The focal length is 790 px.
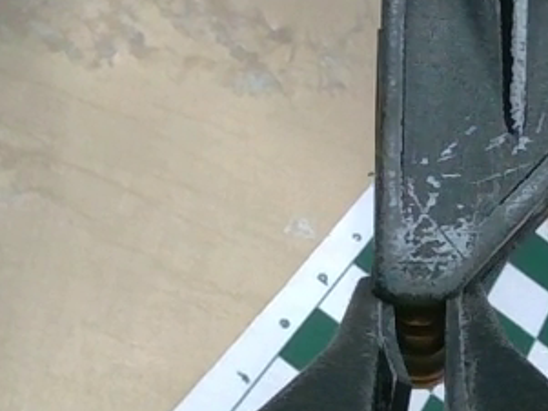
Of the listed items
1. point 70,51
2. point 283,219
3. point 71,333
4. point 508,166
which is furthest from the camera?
point 70,51

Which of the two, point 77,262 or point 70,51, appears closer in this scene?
point 77,262

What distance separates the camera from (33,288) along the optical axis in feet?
1.25

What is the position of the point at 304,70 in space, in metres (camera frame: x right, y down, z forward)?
(0.022, -0.088, 0.521)

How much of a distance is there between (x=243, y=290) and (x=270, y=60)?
172mm

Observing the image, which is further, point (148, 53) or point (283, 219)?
point (148, 53)

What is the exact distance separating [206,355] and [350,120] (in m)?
0.19

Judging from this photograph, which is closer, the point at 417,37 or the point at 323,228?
the point at 417,37

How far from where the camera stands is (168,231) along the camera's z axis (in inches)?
16.43

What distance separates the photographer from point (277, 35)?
0.53 metres

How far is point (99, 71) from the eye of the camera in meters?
0.47

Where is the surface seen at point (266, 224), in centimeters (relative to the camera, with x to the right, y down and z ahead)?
(-0.2, 1.0, 43.7)

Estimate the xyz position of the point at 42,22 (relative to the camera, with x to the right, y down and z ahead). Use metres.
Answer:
(-0.127, -0.103, 0.479)

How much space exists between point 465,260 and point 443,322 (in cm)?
1.3

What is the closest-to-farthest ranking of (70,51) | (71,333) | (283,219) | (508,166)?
(508,166) → (71,333) → (283,219) → (70,51)

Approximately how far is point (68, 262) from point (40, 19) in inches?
6.45

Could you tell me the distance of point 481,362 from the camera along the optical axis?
0.10m

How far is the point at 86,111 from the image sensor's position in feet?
1.48

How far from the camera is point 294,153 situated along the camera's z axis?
18.69 inches

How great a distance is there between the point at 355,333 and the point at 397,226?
0.03 metres

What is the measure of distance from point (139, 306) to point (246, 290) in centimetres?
5.3

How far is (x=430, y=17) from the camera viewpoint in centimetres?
14.1

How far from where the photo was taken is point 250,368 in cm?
38.2
